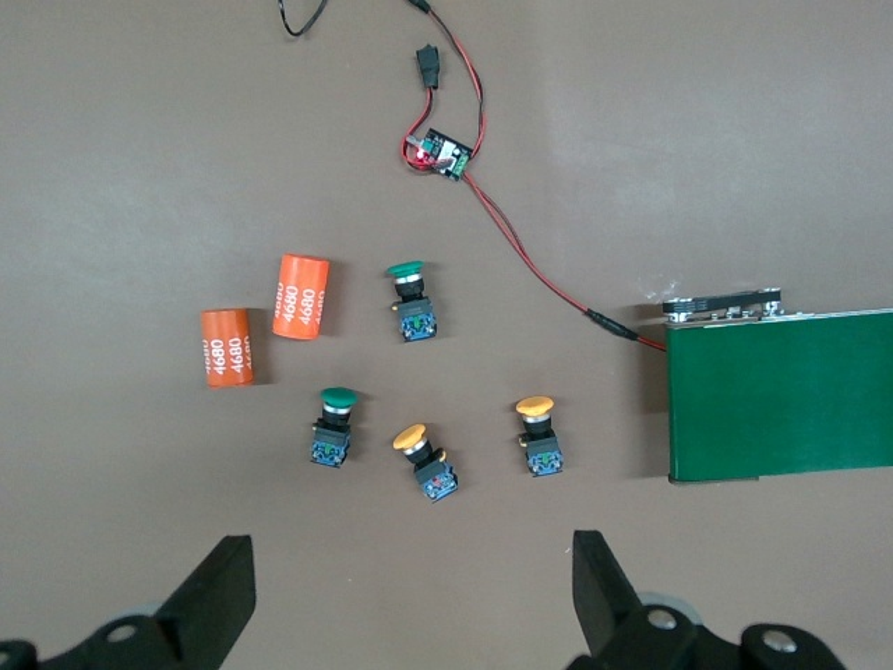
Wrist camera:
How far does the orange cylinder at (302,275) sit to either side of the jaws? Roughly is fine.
5in left
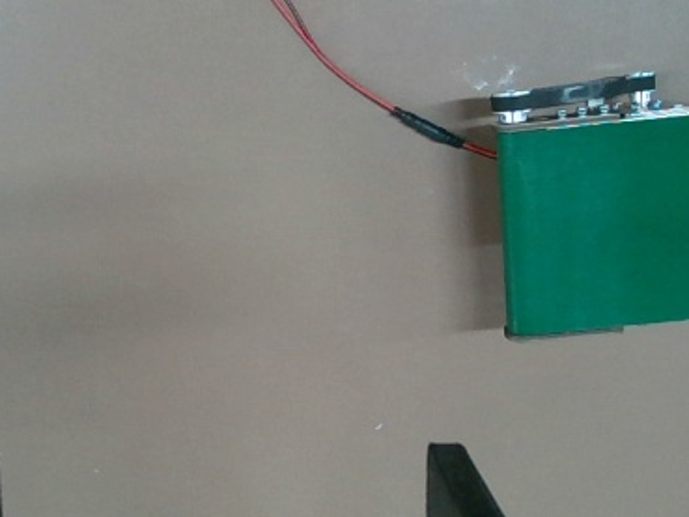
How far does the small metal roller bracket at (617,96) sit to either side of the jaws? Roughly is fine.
10in right
